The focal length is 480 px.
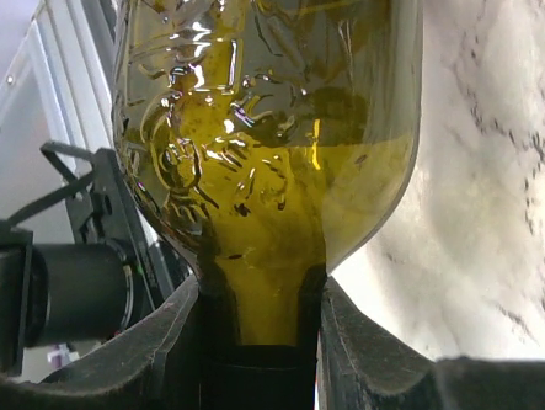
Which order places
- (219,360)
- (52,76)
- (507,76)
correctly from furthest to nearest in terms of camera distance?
(52,76), (507,76), (219,360)

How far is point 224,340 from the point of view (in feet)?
0.37

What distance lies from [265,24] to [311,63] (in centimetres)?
1.2

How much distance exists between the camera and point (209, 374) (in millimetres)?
116

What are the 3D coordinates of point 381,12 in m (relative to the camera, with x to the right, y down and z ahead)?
(0.023, -0.040, 0.100)

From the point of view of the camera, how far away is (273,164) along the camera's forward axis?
0.10 metres

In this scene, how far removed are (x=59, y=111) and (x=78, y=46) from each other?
0.06m

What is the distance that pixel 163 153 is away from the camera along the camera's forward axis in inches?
3.94

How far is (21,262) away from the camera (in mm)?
251

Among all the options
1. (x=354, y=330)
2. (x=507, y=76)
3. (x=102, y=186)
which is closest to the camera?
(x=354, y=330)

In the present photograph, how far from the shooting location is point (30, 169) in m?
0.45

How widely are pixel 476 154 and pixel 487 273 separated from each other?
0.147 ft

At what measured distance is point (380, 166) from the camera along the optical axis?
104 mm

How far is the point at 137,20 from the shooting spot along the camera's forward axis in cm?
10.3

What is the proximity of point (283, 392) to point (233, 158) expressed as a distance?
2.19 inches

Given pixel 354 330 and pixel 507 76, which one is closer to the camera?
pixel 354 330

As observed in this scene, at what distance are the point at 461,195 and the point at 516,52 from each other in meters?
0.06

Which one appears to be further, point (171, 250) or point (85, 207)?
point (85, 207)

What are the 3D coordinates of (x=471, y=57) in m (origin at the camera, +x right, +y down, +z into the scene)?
(0.076, -0.056, 0.183)

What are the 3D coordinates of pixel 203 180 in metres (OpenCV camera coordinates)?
(-0.014, -0.005, 0.099)

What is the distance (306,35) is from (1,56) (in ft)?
1.58

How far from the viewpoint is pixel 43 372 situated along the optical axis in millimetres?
405
